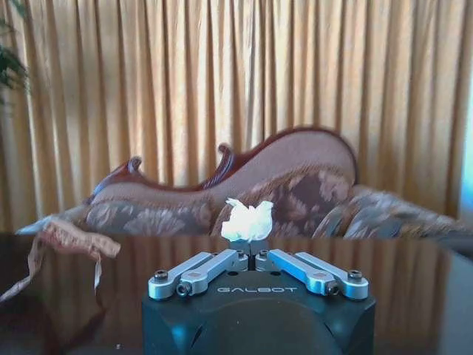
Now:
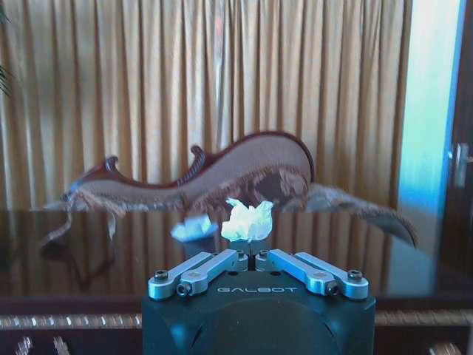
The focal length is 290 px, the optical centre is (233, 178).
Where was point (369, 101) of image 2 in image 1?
[422, 89]
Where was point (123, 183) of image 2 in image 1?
[146, 186]
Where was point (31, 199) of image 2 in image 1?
[59, 201]
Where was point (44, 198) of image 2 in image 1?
[72, 200]
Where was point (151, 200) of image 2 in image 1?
[176, 204]
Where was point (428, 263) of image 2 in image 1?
out of view
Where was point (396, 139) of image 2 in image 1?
[455, 132]
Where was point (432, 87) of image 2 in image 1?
out of view
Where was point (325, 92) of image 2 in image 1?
[369, 81]
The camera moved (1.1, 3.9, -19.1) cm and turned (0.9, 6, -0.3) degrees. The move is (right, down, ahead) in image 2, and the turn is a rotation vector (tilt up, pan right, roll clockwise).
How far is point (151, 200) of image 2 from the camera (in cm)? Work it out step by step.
Same point in image 1: (176, 204)
Lens distortion: small
With the camera's turn undone = (176, 204) rotated by (-0.9, -6, 0.3) degrees = (143, 209)
Disparity in y = 209 - 200 = 9 px, too small to triangulate
Depth ≈ 178.2 cm
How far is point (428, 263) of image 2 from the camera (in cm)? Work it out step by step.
Same point in image 1: out of view, so can't triangulate
Depth ≈ 46.5 cm
